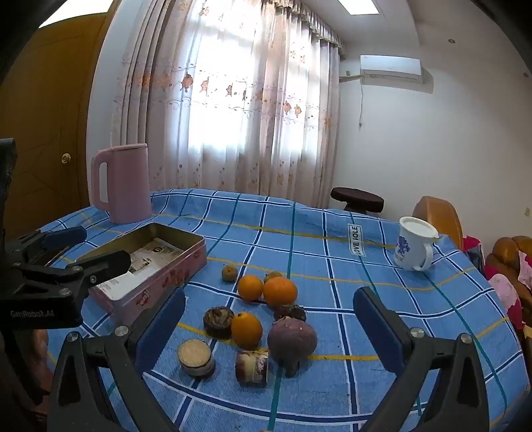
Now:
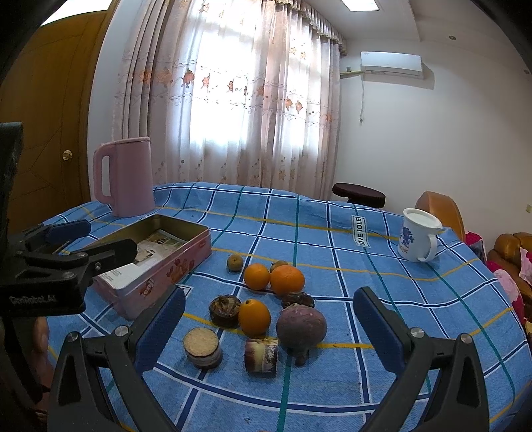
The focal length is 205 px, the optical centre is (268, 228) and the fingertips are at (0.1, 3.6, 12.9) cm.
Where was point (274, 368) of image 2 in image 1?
[264, 379]
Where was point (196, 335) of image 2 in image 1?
[190, 346]
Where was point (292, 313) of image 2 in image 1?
[283, 327]
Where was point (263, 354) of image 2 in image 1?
[253, 366]
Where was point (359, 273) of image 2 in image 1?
[353, 283]
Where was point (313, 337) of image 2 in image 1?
[302, 350]
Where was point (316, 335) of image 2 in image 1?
[305, 348]
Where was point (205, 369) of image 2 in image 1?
[198, 379]
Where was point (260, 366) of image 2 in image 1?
[250, 377]
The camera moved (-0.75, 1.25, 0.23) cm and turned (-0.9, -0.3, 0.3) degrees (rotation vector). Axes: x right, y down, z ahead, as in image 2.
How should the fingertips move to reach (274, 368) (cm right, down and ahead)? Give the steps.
Match in image 1: (264, 379)
Lens distortion: too large to triangulate
Depth by eye ≈ 14.6 cm
Right of the camera ≈ 0.5 cm
Down from the camera ≈ 11.9 cm
Offset = (right, down, depth) − fingertips = (0.5, 11.9, 14.6) − (0.1, 3.6, 12.9) = (0.4, 8.3, 1.7) cm
If I closed now, would that point be between the fingertips? no
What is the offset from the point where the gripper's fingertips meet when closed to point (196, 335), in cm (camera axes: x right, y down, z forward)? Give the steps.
Match in image 1: (190, 346)
Lens distortion: too large to triangulate
Depth by eye ≈ 16.1 cm
Right of the camera ≈ -6.6 cm
Down from the camera ≈ 9.8 cm
Offset = (right, down, depth) − fingertips = (-6.6, 9.8, 16.1) − (0.1, 3.6, 12.9) = (-6.7, 6.2, 3.2) cm
If I closed now, would that point be between the fingertips? no
